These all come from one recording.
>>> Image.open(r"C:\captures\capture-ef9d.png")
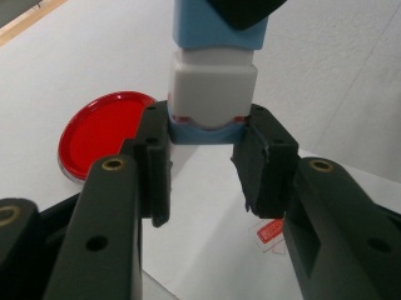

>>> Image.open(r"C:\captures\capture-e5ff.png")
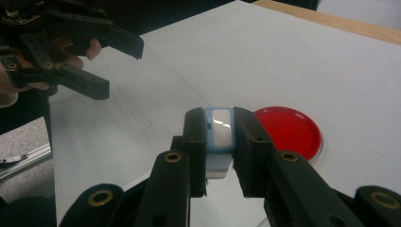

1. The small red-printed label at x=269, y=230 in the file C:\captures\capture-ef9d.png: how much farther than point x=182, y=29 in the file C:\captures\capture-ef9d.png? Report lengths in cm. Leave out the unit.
5.7
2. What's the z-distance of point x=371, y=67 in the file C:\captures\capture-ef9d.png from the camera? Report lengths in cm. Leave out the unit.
19.2
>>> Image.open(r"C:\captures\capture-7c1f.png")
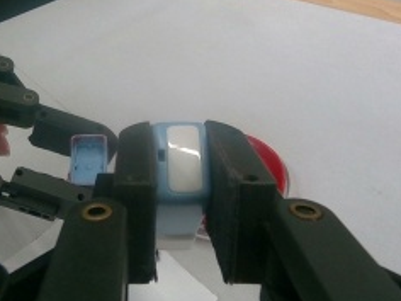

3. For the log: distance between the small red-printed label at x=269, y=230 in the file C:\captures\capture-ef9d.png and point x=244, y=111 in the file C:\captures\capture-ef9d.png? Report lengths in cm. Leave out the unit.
7.0
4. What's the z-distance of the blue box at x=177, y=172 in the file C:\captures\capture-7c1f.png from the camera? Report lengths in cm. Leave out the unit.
9.0
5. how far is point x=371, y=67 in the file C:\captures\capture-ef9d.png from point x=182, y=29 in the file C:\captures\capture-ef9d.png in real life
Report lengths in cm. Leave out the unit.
16.5
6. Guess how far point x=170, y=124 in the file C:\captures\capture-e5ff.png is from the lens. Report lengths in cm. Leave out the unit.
26.1
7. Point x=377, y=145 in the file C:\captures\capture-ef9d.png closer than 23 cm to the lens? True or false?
true
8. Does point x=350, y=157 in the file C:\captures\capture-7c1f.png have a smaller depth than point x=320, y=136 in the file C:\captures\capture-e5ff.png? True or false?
false
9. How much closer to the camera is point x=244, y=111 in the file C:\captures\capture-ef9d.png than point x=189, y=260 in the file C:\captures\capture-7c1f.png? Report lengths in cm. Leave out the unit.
10.7
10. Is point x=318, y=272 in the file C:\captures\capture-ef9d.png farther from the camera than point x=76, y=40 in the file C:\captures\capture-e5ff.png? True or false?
false
